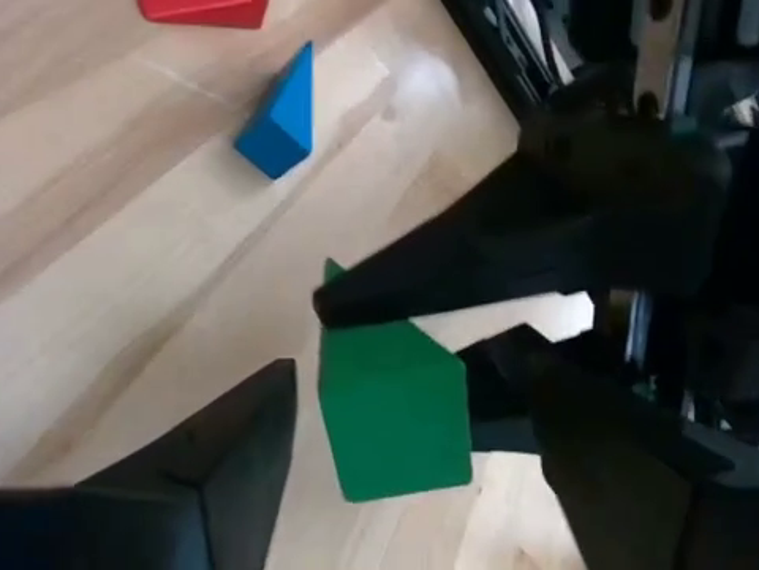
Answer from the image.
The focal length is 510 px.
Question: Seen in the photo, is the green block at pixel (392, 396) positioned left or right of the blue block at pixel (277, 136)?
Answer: right

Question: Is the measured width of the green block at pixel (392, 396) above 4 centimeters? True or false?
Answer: false

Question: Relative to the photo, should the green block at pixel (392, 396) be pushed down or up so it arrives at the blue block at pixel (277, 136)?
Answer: up

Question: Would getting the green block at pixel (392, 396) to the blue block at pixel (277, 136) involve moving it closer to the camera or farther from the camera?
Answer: farther

